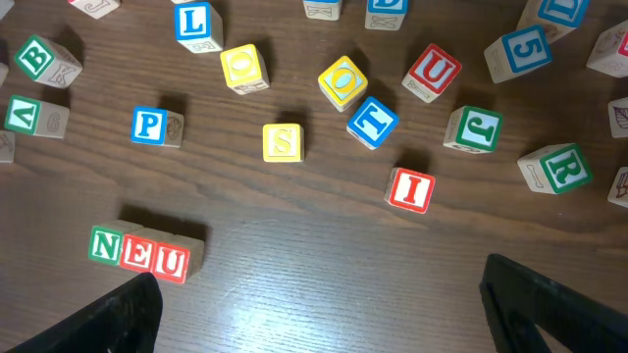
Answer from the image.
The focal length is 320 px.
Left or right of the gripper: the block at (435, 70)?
right
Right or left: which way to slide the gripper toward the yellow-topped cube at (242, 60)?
left
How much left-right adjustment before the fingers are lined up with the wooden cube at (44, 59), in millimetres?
left 233
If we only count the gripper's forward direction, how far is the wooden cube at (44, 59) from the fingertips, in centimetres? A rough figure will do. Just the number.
22
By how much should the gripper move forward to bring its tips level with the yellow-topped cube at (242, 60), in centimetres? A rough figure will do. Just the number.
20
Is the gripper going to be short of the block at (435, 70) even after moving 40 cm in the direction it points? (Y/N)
N
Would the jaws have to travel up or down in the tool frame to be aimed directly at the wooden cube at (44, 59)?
up
